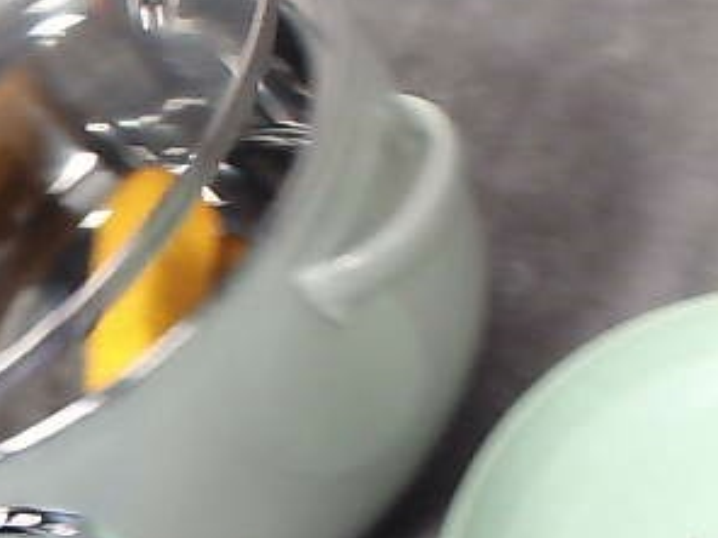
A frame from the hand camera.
* **sensor-to-steamer near (357, 391) distance:** 34.2cm
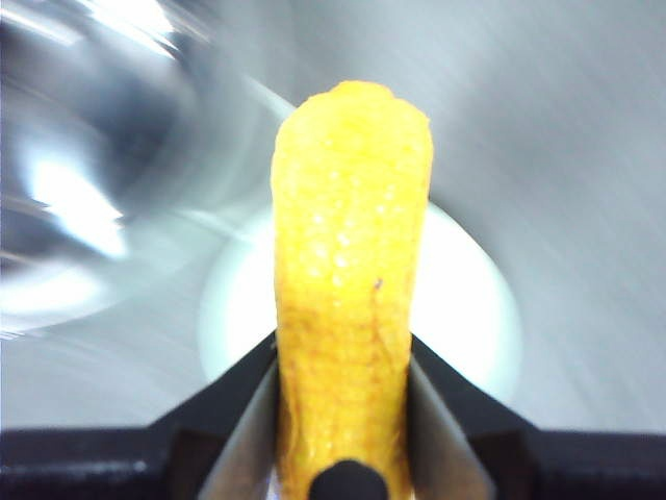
* **sensor-to-pale plate near (475, 302) distance:** 34.5cm
